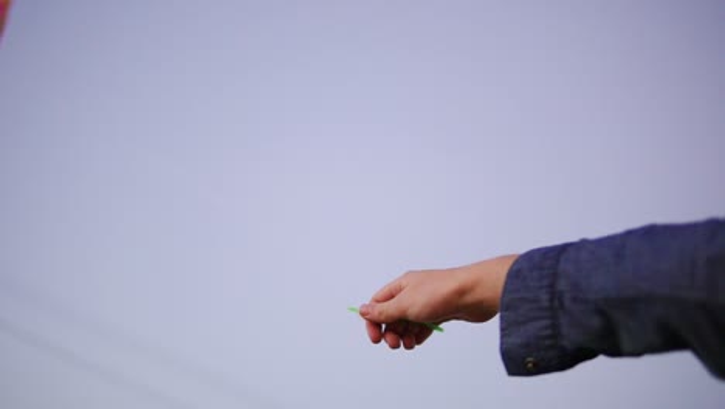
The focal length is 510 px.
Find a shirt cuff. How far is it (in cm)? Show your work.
Pixel: (533, 316)
Edge pixels: (533, 250), (533, 374)
Size in pixels = 374 − 250 = 124 px
Physical size ≈ 11.5 cm
Distance from the camera = focal length × physical size / size in pixels = 510 × 11.5 / 124 = 47.3 cm
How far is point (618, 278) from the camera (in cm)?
40.1
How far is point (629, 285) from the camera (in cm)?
39.5
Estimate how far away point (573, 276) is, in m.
0.434
